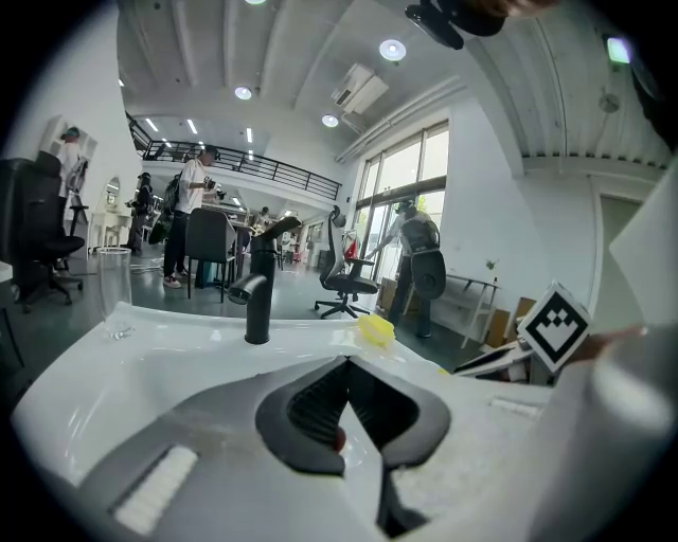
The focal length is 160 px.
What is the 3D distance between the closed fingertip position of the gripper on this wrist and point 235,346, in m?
0.232

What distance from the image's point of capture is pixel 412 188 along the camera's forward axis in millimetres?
3219

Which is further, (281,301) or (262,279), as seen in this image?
(281,301)

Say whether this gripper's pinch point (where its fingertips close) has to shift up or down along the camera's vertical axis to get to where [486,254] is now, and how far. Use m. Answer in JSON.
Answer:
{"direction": "up", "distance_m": 0.366}

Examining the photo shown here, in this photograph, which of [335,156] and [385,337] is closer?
[385,337]

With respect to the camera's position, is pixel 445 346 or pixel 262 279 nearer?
pixel 262 279

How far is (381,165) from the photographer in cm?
430.4

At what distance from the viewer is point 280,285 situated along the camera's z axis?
2418 mm

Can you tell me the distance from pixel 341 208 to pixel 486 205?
4741mm

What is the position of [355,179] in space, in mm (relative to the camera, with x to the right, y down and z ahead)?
(366, -3429, 5065)

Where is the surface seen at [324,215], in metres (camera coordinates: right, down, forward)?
(-0.860, -2.645, 6.520)

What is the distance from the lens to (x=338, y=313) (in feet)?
5.976

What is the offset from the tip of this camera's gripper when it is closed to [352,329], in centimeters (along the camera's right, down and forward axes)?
(1.0, 7.9, 28.3)

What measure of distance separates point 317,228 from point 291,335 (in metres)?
6.664

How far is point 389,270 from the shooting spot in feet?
12.481

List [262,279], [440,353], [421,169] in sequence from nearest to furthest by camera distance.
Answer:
[262,279]
[440,353]
[421,169]

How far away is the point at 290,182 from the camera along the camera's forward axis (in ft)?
16.997

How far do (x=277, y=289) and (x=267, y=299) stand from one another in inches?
83.71

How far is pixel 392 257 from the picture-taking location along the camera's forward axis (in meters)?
3.762

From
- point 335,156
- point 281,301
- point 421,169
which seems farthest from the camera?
point 335,156

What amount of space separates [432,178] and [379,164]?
2.294 meters

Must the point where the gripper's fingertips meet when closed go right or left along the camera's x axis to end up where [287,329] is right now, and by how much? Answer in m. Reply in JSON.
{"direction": "left", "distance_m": 0.131}

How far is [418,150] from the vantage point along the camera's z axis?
3166mm

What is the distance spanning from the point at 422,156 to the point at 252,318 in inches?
176.74

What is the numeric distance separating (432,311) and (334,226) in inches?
78.49

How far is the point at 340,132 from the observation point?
4829 millimetres

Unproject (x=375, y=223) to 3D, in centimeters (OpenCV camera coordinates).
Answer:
(88.4, -154.8, 444.2)
